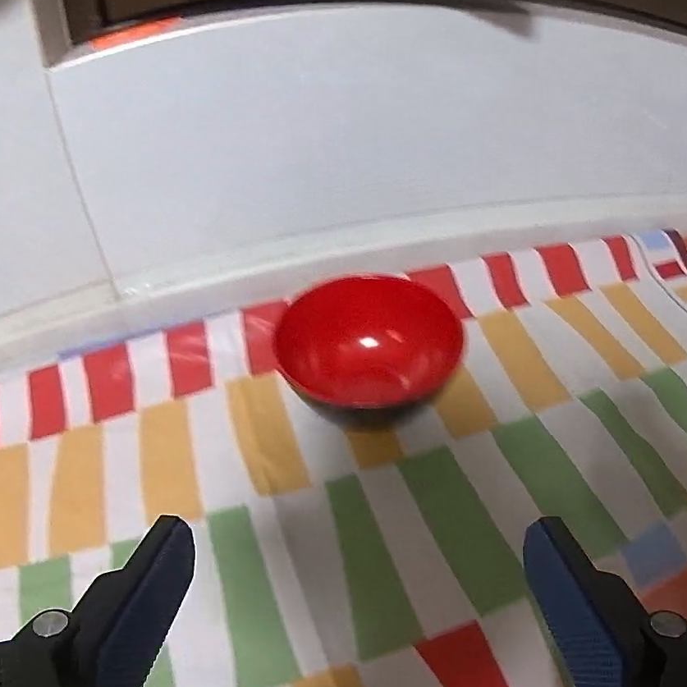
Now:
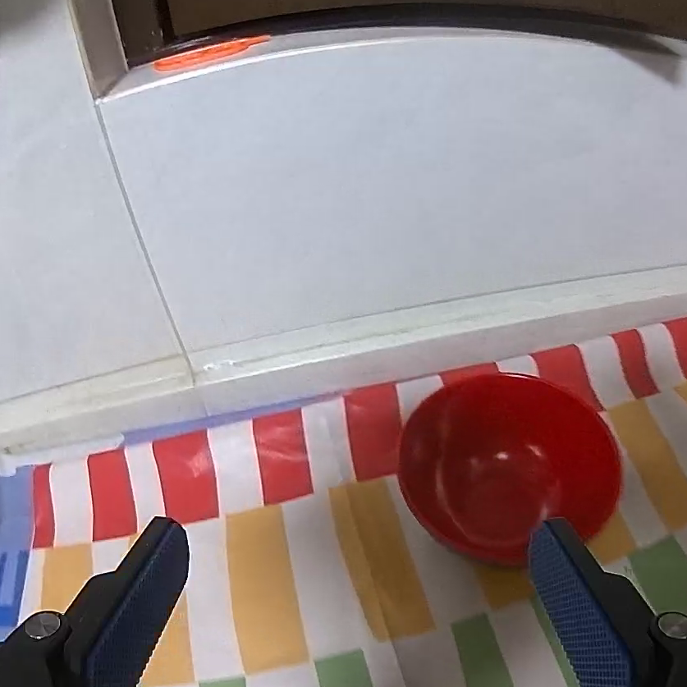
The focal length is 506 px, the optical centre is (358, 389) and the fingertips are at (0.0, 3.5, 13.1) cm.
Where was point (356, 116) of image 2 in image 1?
[250, 76]
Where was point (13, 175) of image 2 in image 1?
out of view
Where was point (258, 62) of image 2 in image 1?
[175, 37]
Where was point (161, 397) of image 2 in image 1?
[90, 317]
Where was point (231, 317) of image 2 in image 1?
[150, 247]
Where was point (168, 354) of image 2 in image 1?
[97, 280]
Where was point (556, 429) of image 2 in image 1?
[411, 318]
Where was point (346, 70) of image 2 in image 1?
[245, 41]
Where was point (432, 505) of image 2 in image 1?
[306, 381]
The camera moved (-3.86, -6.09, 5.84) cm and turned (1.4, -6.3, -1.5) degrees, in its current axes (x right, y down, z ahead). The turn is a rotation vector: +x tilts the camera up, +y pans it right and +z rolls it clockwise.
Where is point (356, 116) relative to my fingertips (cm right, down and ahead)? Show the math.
In image 1: (250, 76)
Lens distortion: too large to triangulate
Depth by eye: about 24.9 cm
Right of the camera: about -0.1 cm
Down from the camera: about -15.0 cm
Offset = (right, down, depth) - fingertips = (-0.1, -15.0, 24.9) - (0.0, 3.5, 13.1) = (-0.1, -18.5, 11.8) cm
Between the fingers? no
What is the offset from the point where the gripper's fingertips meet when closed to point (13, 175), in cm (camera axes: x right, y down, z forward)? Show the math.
In image 1: out of view, so can't triangulate
Depth by eye: about 22.1 cm
Right of the camera: about -19.8 cm
Down from the camera: about -12.3 cm
Offset = (right, down, depth) - fingertips = (-19.8, -12.3, 22.1) - (0.0, 3.5, 13.1) = (-19.8, -15.8, 9.0) cm
Between the fingers? no
